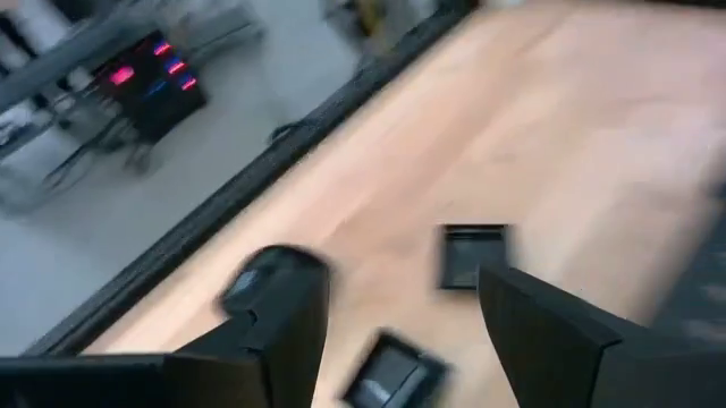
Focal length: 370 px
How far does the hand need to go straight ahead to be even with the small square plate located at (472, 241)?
20 centimetres
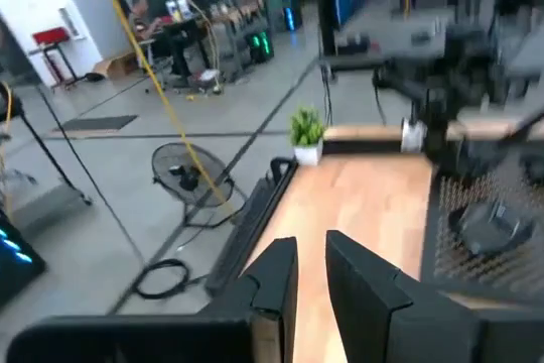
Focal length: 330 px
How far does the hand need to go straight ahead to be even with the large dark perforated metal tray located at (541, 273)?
22 centimetres
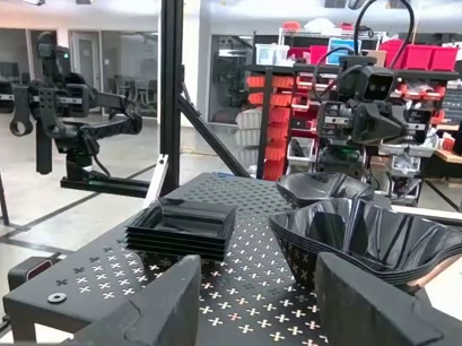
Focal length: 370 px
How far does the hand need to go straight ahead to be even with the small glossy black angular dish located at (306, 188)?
32 centimetres
